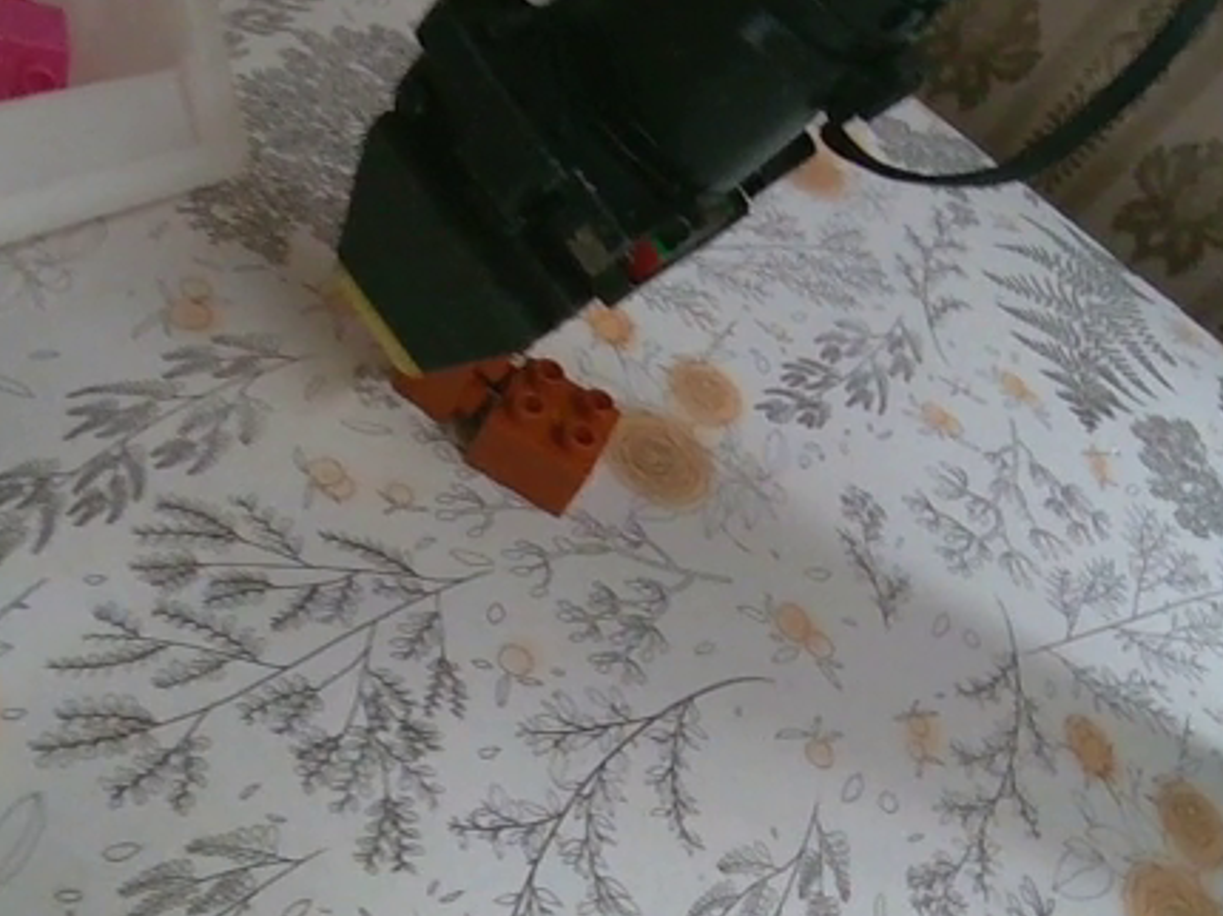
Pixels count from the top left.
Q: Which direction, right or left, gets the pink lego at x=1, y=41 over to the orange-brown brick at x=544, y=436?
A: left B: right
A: B: right
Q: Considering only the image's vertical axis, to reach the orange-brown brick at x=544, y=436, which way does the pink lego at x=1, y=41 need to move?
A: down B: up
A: A: down
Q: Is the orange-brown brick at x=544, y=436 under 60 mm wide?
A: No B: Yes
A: B: Yes
